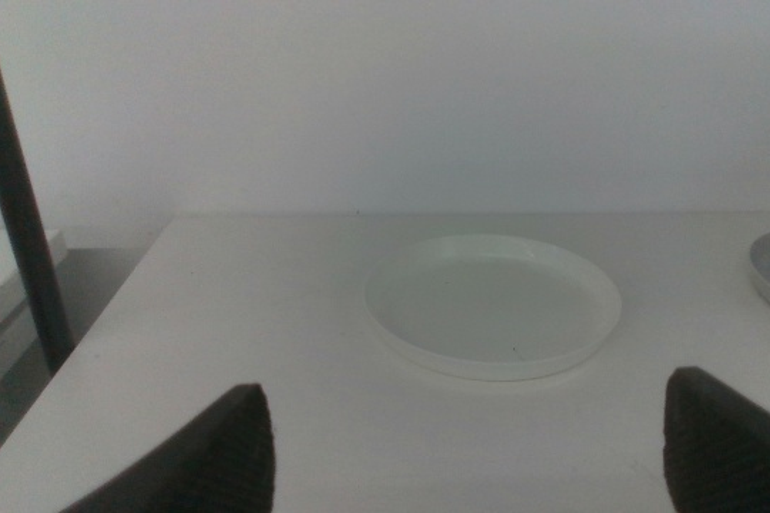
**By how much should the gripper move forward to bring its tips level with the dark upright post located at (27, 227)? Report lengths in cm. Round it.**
About 28 cm along the axis.

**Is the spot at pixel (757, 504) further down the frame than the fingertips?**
Yes.

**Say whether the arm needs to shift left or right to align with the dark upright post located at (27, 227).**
For the dark upright post located at (27, 227), it's left.

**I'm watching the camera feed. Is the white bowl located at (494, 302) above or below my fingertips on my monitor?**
In the photo, the white bowl located at (494, 302) is above the fingertips.

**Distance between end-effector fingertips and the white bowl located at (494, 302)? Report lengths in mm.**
The gap is 368 mm.

